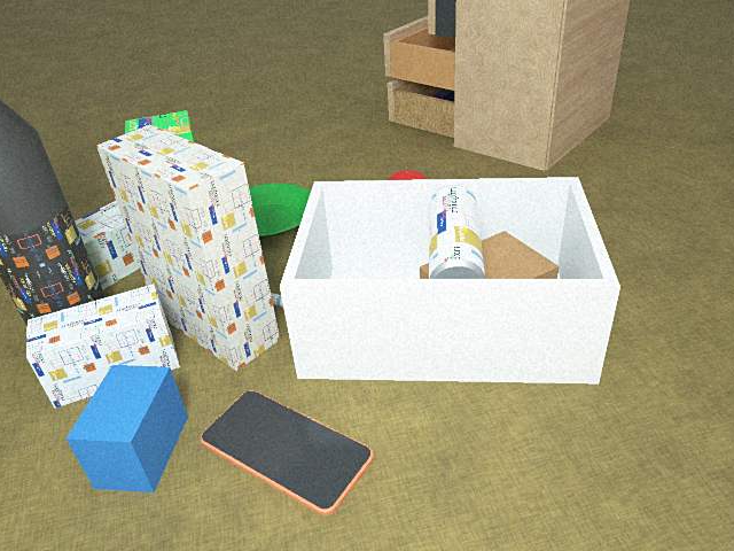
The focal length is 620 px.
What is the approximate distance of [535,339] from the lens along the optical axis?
0.57m

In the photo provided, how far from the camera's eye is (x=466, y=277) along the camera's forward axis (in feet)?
1.89

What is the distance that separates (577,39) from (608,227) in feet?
0.92

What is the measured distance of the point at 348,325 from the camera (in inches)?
23.01

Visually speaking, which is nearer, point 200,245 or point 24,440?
point 200,245

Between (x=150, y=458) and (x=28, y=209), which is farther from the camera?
(x=28, y=209)

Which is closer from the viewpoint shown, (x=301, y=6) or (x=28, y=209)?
(x=28, y=209)

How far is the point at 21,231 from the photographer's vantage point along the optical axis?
60.3 centimetres

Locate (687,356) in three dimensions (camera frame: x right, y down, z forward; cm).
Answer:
(32.5, 8.2, 62.1)

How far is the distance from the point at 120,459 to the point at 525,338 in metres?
0.37

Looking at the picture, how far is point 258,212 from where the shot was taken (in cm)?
90.4

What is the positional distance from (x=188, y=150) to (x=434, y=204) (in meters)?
0.25

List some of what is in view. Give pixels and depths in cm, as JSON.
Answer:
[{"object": "box", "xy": [98, 342], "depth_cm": 60.4}, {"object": "block", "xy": [130, 428], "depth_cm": 50.8}, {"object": "bottle", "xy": [12, 195], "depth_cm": 58.3}]

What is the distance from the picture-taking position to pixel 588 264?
594 mm

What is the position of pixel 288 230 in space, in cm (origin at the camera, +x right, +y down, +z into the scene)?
(-10.9, -6.3, 85.4)

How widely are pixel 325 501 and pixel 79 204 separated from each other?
0.69 metres

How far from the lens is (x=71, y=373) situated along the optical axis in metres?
0.61

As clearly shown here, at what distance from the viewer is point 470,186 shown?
69.5 cm
